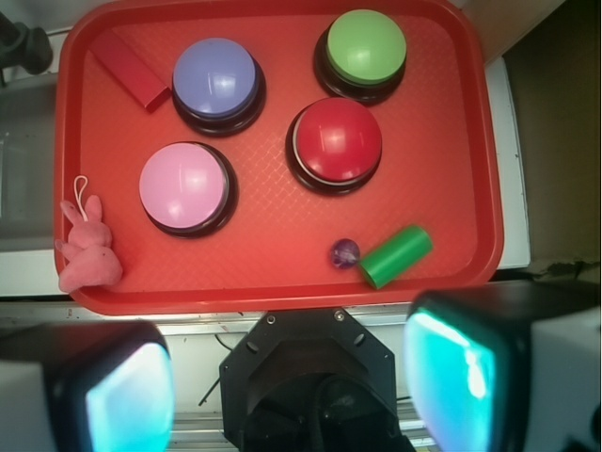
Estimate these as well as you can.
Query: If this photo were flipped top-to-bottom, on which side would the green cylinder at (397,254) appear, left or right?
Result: right
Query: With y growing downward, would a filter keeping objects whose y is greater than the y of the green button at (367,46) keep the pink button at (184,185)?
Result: yes
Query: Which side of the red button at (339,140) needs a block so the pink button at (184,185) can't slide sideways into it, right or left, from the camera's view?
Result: left
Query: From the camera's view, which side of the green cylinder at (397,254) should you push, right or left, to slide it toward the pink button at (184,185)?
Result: right
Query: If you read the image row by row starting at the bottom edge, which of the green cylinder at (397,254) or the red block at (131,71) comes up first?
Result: the green cylinder
